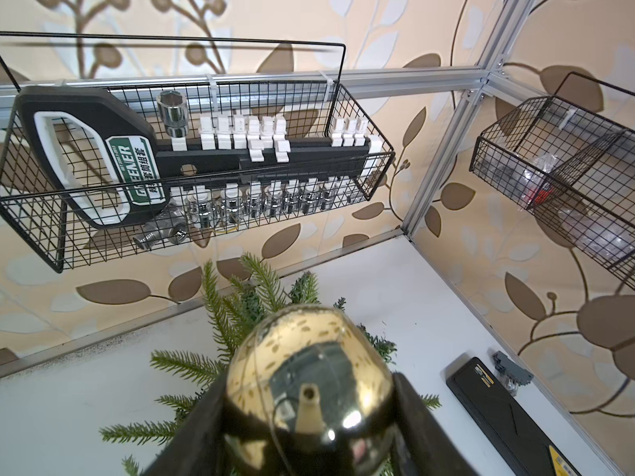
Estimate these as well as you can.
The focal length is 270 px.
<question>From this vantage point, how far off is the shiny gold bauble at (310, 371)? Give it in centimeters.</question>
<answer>7.3cm</answer>
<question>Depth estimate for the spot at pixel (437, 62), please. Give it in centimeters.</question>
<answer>50.2cm</answer>
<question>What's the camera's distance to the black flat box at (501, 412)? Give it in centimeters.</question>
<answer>50.0cm</answer>
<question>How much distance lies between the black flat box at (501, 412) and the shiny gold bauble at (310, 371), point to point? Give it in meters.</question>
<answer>0.610m</answer>
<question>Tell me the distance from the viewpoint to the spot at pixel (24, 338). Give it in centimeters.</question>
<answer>46.3cm</answer>
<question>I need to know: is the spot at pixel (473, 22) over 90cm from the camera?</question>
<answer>no</answer>
